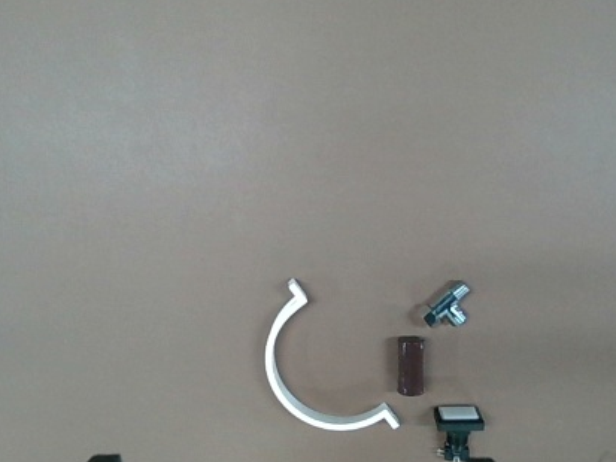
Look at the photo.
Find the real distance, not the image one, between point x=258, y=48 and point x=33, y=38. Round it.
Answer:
~24 cm
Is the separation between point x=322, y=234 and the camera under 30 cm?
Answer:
no
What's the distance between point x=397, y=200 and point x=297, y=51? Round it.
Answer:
~19 cm
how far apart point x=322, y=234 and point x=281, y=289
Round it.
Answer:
~8 cm
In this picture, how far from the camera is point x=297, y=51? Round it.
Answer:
~62 cm
